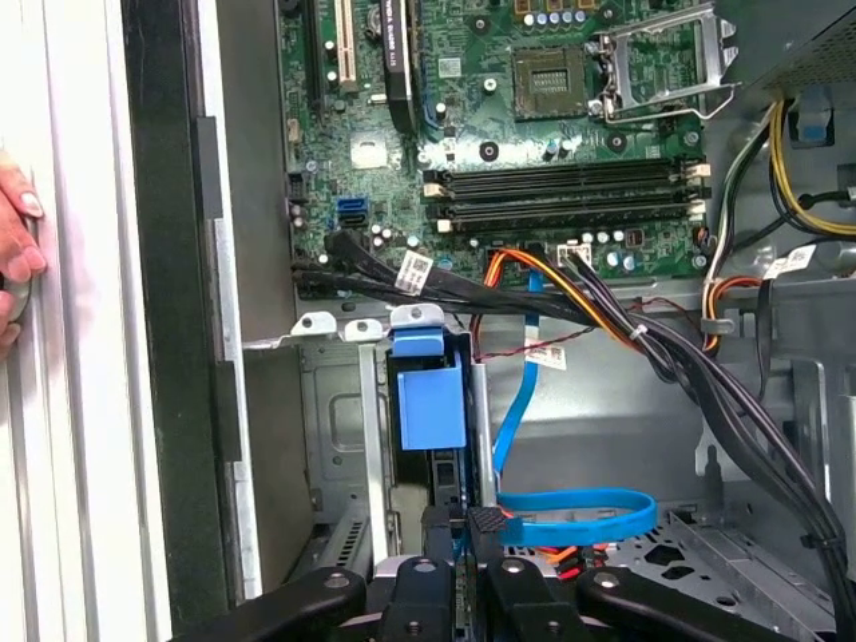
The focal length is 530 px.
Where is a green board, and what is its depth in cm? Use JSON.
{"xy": [352, 153], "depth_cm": 31.4}
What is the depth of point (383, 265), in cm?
25.1
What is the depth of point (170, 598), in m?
0.162
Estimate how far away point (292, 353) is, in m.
0.316
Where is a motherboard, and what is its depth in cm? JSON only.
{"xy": [450, 134], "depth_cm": 31.3}
